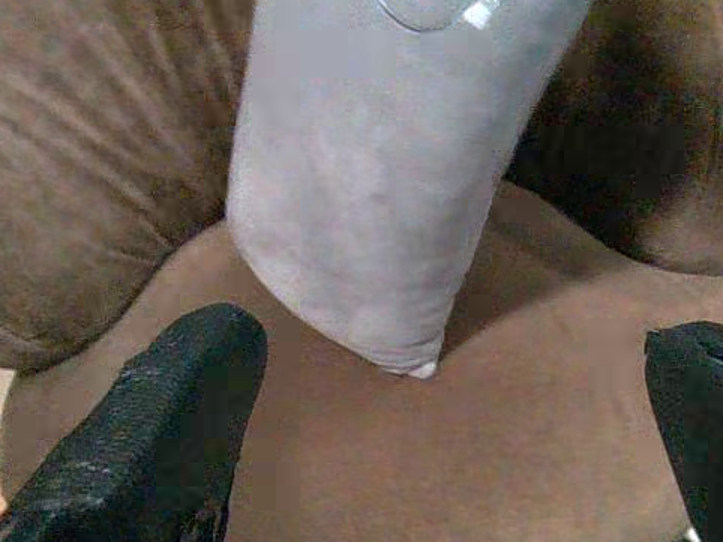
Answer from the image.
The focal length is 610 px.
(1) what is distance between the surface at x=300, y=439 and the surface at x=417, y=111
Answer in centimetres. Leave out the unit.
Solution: 30.8
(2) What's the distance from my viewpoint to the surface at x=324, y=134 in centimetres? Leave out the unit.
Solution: 43.5
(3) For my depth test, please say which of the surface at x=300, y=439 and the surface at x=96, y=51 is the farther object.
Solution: surface at x=96, y=51
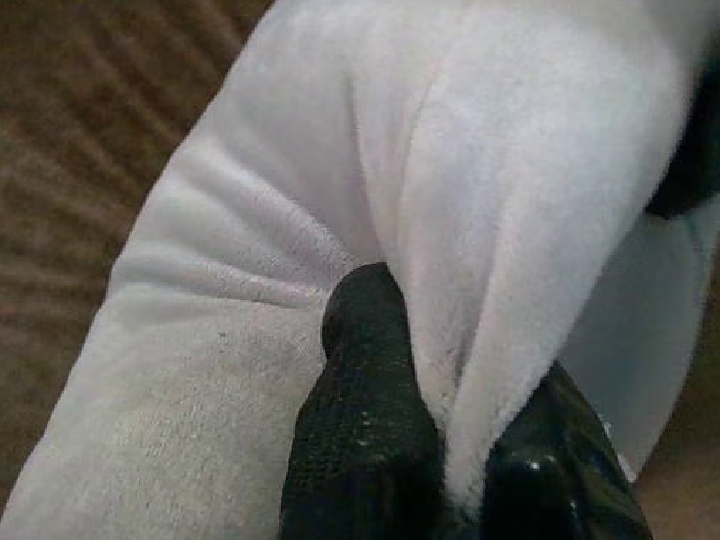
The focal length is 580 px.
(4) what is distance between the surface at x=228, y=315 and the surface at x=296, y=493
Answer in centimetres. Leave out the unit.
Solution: 6.3
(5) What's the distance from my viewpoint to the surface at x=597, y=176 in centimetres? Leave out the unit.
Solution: 6.0
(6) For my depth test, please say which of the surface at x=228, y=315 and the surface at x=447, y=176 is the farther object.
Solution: surface at x=228, y=315
